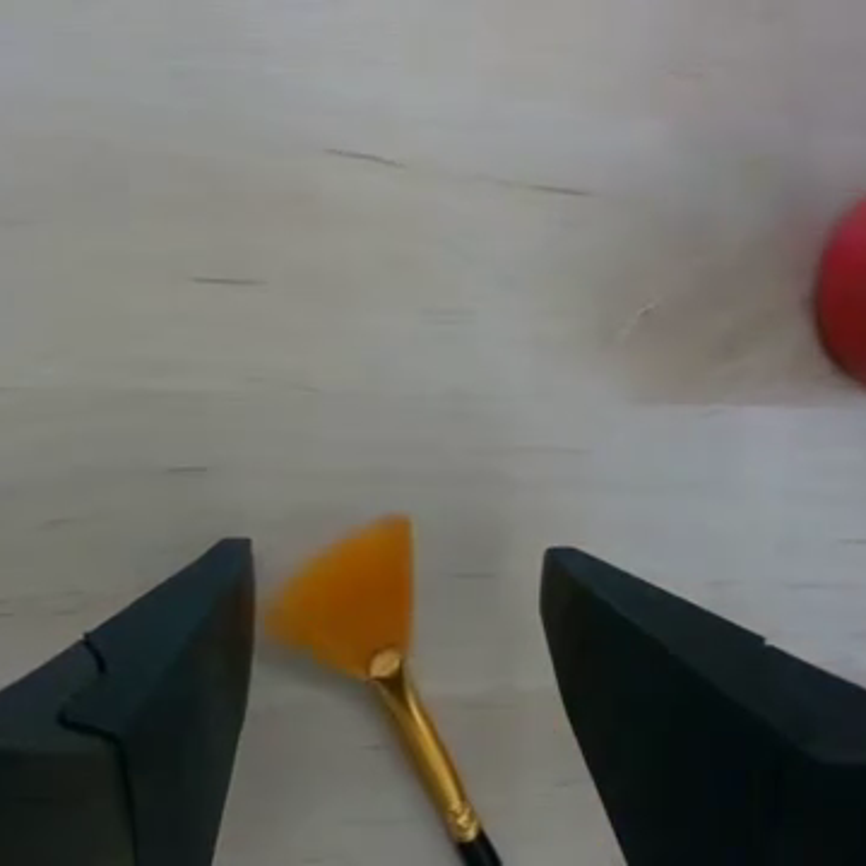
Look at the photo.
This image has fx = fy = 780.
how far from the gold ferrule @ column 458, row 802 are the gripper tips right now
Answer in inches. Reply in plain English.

The Euclidean distance from the gripper fingertips to the gold ferrule @ column 458, row 802 is 1.2 in.

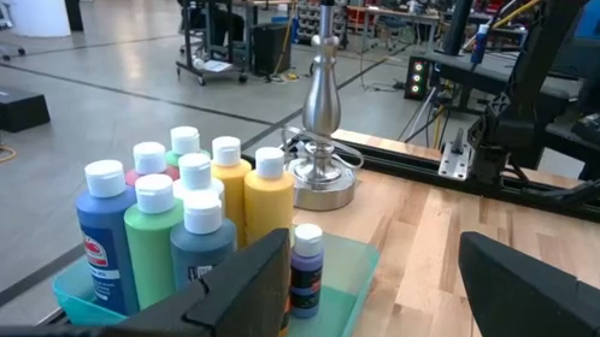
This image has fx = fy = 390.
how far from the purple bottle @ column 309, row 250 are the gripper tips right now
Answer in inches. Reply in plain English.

The Euclidean distance from the gripper fingertips to the purple bottle @ column 309, row 250 is 10.6 in.

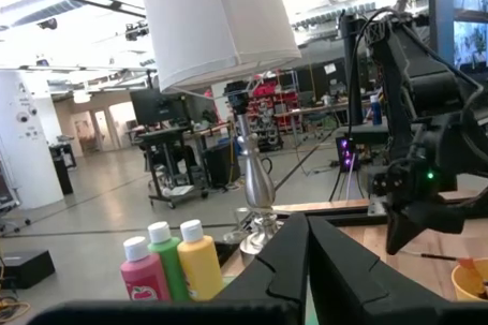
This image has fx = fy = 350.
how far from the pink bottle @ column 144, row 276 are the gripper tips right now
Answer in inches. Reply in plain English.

The Euclidean distance from the gripper fingertips to the pink bottle @ column 144, row 276 is 14.7 in.

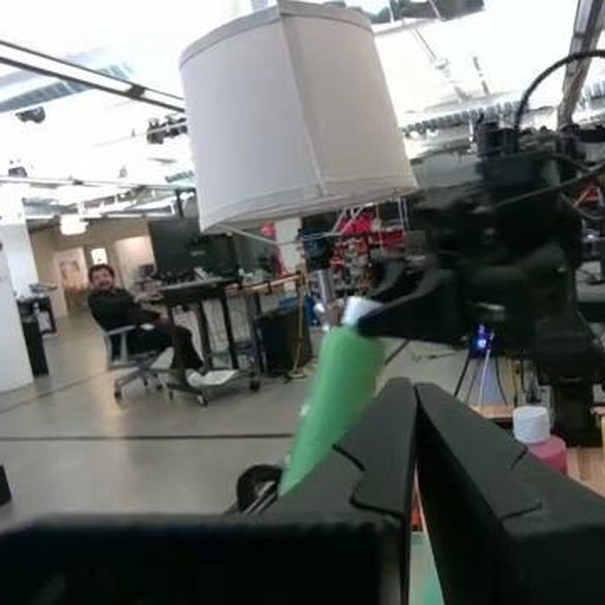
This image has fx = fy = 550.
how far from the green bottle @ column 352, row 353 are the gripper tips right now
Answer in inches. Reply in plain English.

The Euclidean distance from the gripper fingertips to the green bottle @ column 352, row 353 is 9.2 in.

